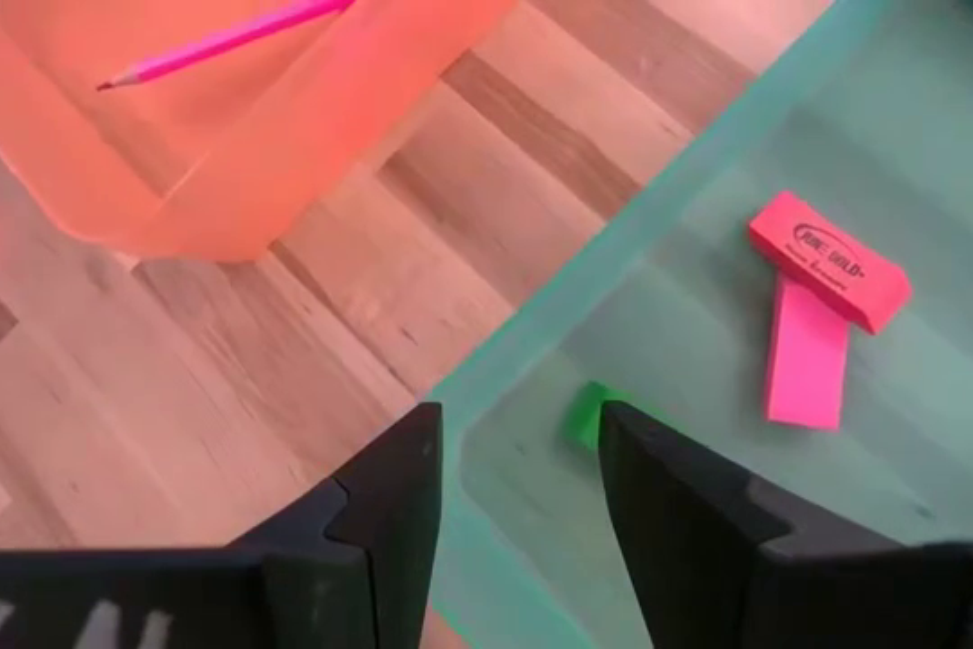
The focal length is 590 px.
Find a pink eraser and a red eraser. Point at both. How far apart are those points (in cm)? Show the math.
Pink eraser: at (811, 330), depth ≈ 18.3 cm
Red eraser: at (818, 255), depth ≈ 18.1 cm
Difference across the image ≈ 2.4 cm
Depth difference = 18.3 − 18.1 = 0.2 cm
Total distance = √(difference across the image² + depth difference²) = √(2.4² + 0.2²) = 2.4 cm
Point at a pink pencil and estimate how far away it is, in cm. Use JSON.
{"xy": [163, 69], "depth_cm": 22.7}
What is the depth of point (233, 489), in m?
0.205
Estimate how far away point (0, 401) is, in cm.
21.9
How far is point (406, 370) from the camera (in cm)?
20.4
